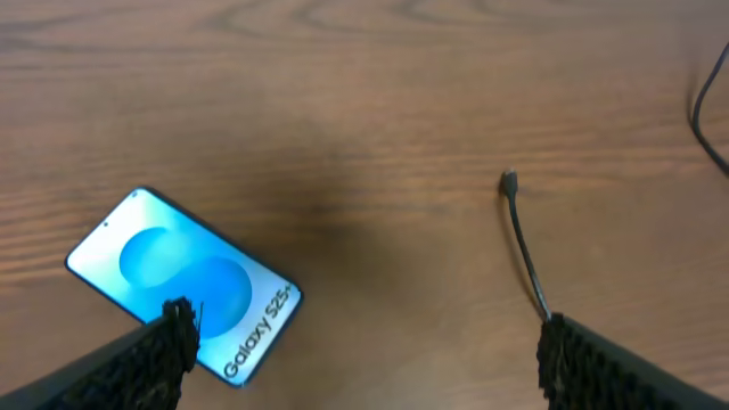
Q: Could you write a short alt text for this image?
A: A phone-shaped object with a blue face and a thin black cable lie on a wooden surface in front of two dark gripper fingers.
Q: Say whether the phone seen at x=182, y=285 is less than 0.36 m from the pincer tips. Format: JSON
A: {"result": true}
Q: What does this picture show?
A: It shows a wooden tabletop seen from a gripper, with a flat, blue-and-white phone-like item on the left and thin dark cables on the right.
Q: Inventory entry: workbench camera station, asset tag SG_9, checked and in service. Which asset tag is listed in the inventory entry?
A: SG_9
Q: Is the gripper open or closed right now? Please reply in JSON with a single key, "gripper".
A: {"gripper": "open"}
